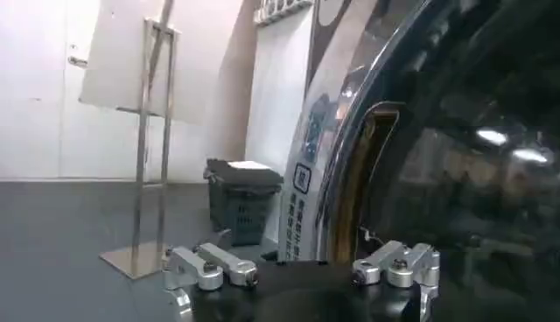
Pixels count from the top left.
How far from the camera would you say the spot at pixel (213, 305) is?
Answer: I'd estimate 12.1 centimeters.
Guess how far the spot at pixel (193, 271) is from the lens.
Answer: 13.3 centimeters.
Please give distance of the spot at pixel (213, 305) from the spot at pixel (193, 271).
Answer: Around 2.0 centimeters, point to point.
